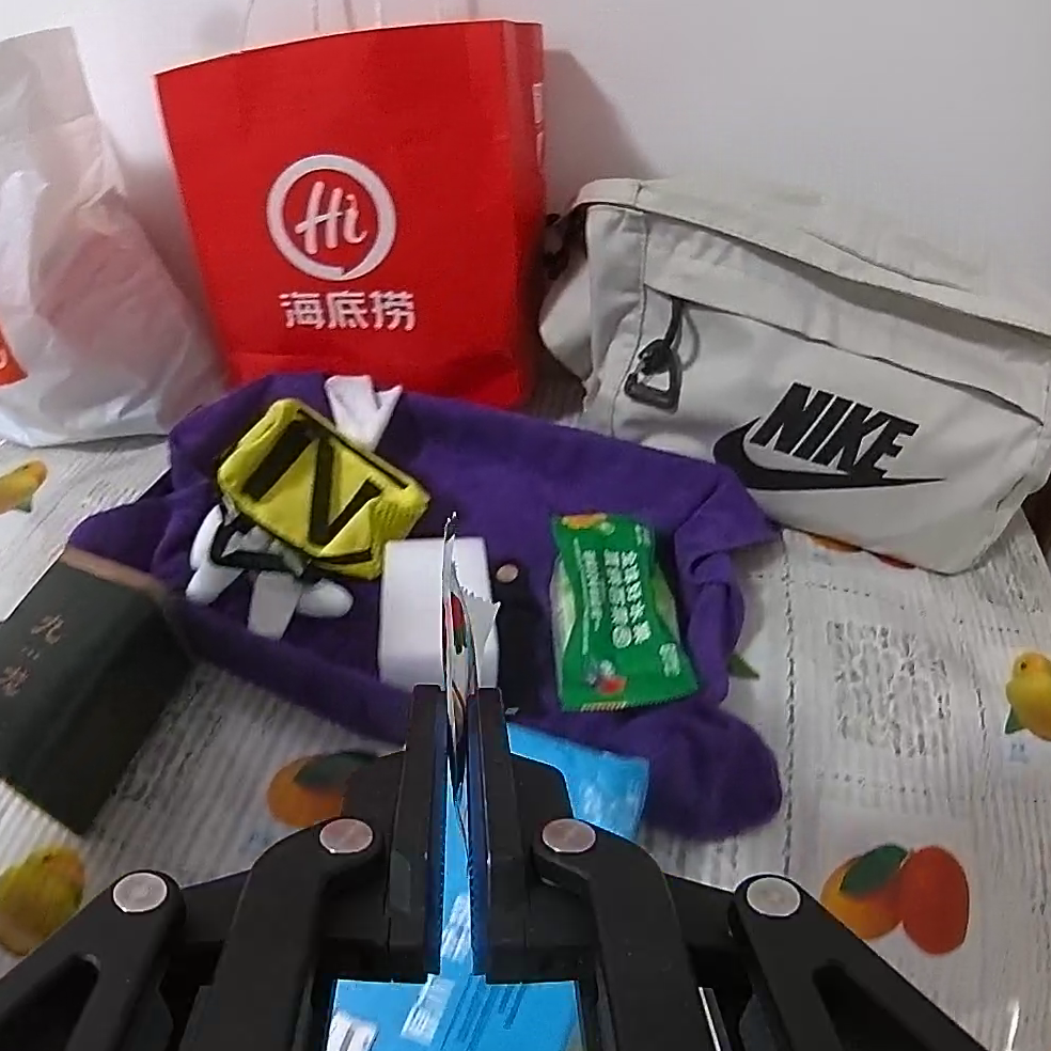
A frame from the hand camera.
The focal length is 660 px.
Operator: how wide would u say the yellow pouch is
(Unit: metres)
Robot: Approx. 0.096m.
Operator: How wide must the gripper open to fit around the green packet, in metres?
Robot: Approx. 0.058m.
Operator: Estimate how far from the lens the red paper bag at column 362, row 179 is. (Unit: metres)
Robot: Approx. 0.345m.
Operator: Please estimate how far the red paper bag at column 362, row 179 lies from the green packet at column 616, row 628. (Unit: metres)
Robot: Approx. 0.289m.
